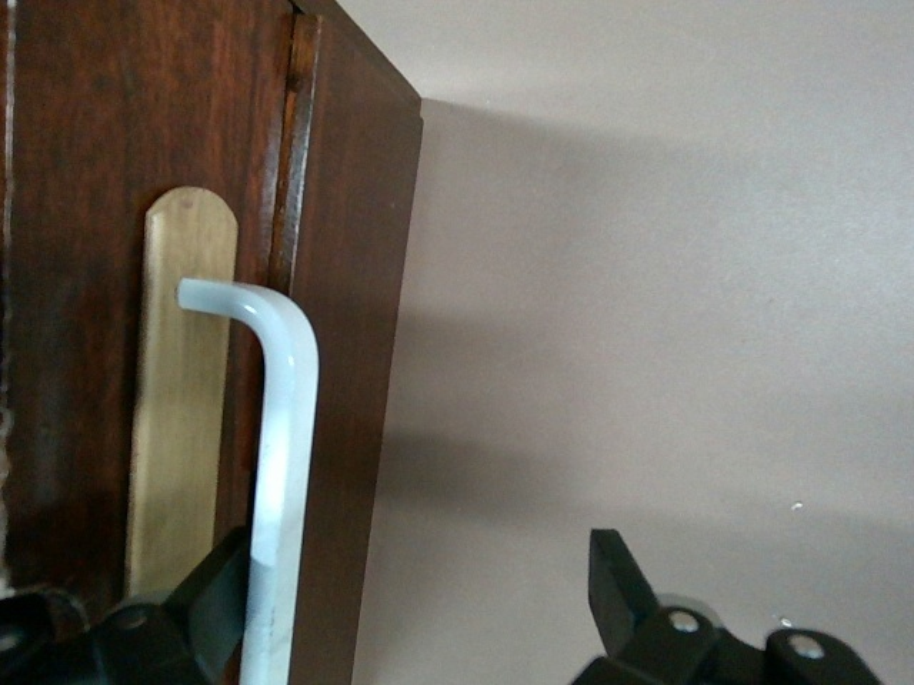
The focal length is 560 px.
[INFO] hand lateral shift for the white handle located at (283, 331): 29 mm left
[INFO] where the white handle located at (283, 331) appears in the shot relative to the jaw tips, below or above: above
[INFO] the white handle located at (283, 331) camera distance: 123 mm
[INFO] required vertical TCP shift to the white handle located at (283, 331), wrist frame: 69 mm up
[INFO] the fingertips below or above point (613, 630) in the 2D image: above
